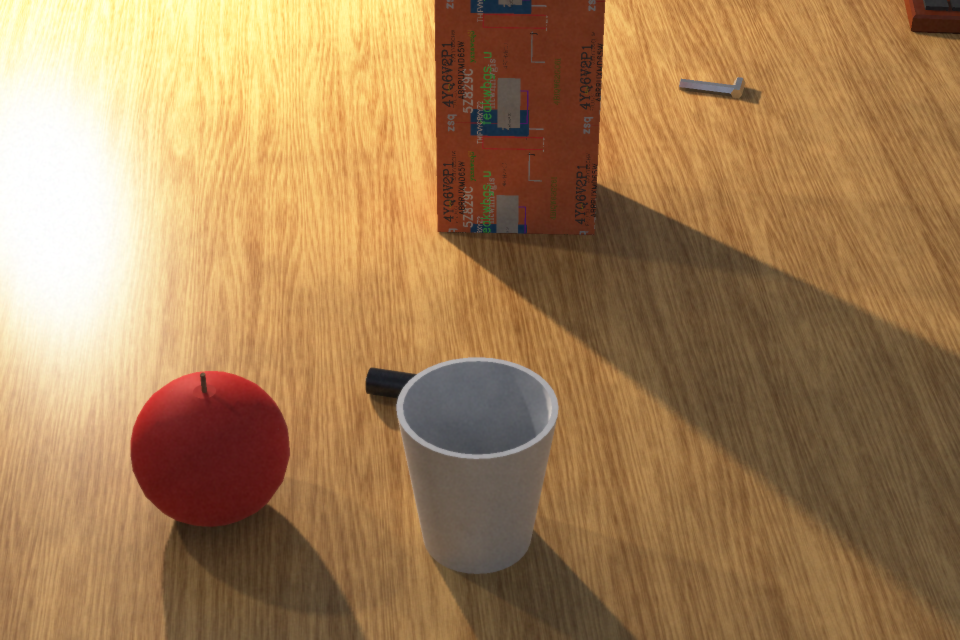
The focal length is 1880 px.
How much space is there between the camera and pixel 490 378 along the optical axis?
2.931 ft

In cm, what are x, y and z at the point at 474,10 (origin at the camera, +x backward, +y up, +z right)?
(-103.7, 17.1, -0.3)

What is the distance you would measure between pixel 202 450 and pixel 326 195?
0.32 meters

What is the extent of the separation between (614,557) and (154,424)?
227 mm

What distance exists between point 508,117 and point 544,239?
0.08 meters

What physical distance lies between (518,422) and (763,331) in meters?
0.21

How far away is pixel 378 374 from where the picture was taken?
3.247 feet

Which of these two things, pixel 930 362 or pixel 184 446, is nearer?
pixel 184 446

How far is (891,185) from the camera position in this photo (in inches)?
46.03

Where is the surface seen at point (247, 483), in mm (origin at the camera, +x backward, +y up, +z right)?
(-879, -76, -109)

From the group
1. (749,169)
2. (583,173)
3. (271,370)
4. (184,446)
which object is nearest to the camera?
(184,446)

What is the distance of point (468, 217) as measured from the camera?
1.12 metres

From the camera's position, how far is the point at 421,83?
4.176 feet

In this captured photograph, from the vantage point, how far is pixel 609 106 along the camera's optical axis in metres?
1.25

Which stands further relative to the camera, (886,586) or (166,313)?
(166,313)

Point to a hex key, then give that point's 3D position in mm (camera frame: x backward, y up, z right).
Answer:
[714,87], at (-1258, 156, 157)

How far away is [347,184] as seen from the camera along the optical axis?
3.834 feet

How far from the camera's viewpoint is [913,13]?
52.37 inches
